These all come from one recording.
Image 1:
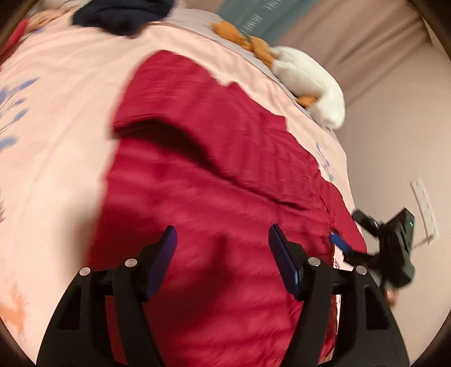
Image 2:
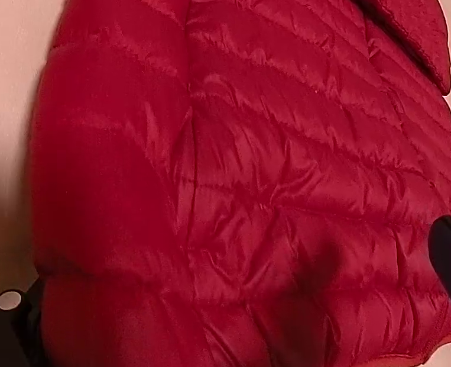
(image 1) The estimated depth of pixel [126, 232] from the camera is 12.3 centimetres.
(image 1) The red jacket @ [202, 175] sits 19.3 centimetres from the camera.
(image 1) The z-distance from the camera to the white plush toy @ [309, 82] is 57.9 centimetres.
